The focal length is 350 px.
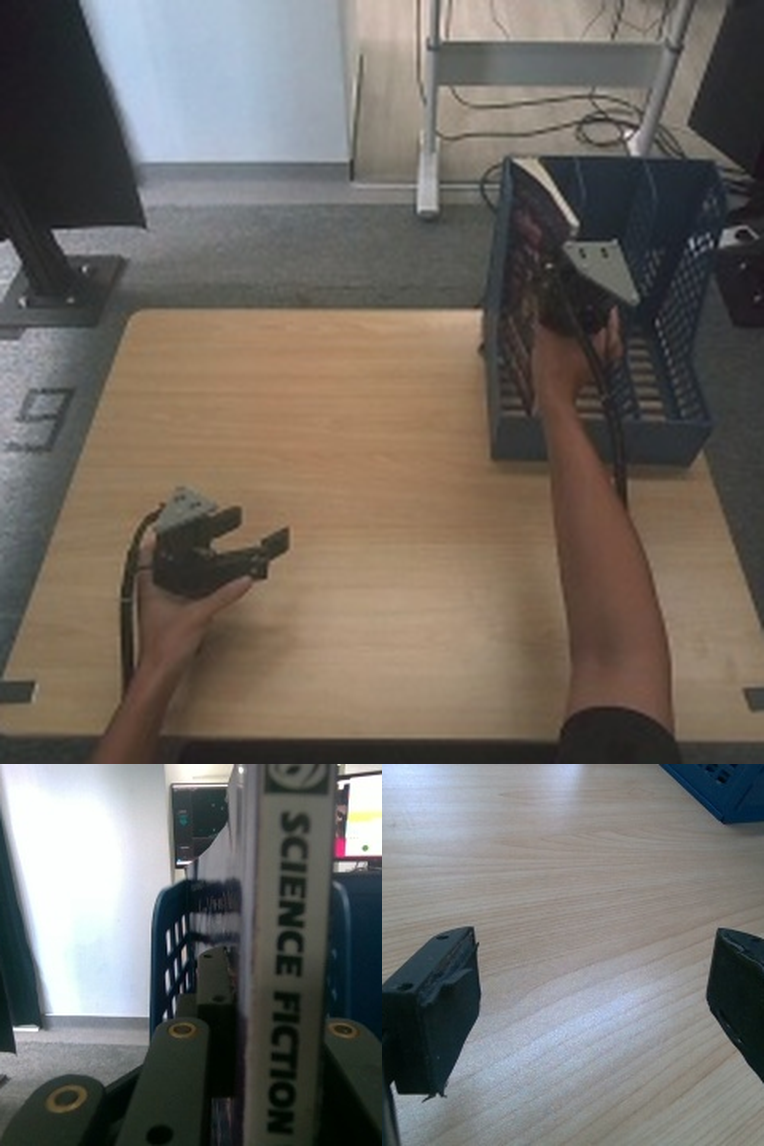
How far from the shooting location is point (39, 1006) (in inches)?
74.13

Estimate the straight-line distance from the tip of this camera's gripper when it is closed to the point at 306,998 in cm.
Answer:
6.5

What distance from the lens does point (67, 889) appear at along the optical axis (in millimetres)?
1695

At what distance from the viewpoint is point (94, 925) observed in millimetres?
1726

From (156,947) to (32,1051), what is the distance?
5.778 feet

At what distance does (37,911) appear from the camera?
1746mm

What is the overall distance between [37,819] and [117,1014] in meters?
1.019

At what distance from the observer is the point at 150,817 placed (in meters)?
1.568

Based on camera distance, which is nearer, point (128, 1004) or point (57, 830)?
point (57, 830)

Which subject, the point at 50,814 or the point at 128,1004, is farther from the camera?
the point at 128,1004

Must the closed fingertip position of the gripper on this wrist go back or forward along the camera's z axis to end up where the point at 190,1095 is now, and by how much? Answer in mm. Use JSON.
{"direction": "back", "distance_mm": 57}

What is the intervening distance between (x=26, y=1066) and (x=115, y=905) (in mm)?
832

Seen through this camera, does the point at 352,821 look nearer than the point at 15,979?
Yes

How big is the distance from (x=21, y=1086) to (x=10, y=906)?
0.814m

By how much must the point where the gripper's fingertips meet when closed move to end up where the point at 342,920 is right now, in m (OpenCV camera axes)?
(0.048, -0.021, 0.031)

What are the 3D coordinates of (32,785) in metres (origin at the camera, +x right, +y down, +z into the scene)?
(-0.715, -0.769, 1.604)

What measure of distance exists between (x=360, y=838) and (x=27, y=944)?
65.31 inches

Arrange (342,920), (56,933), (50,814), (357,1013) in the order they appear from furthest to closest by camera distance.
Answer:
(56,933)
(50,814)
(357,1013)
(342,920)

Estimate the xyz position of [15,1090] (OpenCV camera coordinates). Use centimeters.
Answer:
(-69.9, 54.3, 142.0)

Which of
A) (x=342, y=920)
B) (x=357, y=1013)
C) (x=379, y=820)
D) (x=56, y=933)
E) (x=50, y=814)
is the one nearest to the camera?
(x=342, y=920)

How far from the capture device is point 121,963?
1762mm

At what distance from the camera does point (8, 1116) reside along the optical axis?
4.222 feet

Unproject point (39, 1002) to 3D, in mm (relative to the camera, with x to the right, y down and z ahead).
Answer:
(-801, 249, 1881)

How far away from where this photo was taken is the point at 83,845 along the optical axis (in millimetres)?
1636

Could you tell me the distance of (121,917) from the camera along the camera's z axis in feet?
5.568

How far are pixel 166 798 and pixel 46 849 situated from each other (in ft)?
2.008

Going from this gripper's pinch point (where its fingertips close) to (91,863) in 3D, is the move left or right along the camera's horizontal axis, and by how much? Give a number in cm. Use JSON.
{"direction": "left", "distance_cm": 47.9}
